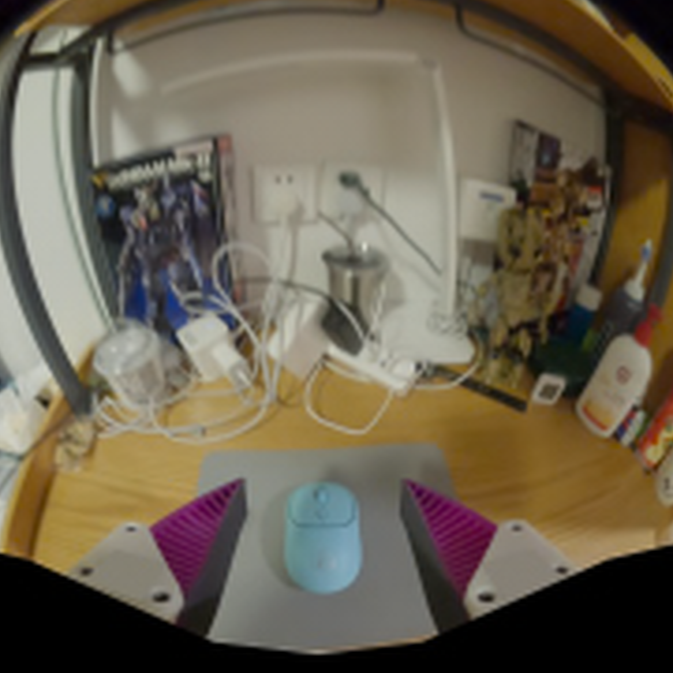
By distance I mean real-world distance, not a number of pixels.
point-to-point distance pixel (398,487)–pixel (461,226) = 349 millimeters
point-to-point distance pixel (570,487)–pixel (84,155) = 772 millimeters
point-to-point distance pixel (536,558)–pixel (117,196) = 493 millimeters
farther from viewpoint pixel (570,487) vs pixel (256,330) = Pixel (256,330)
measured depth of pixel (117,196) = 319 millimeters
